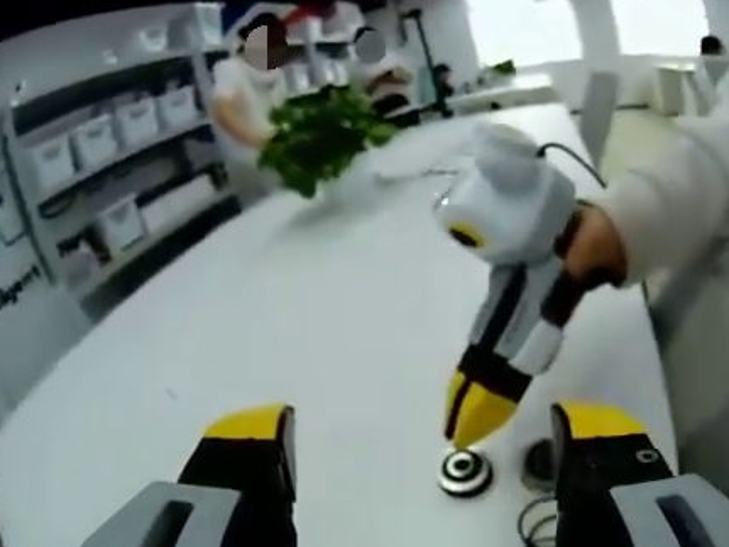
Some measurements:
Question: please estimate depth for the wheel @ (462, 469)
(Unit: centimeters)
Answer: Approx. 23.3 centimeters.

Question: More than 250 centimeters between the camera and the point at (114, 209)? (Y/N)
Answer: N.

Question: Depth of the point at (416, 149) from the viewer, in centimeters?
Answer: Approx. 130.5 centimeters.

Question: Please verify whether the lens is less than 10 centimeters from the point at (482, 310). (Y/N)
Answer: N.

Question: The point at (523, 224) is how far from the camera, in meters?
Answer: Approx. 0.182 meters.

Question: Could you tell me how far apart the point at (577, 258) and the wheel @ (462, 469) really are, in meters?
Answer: Approx. 0.173 meters.

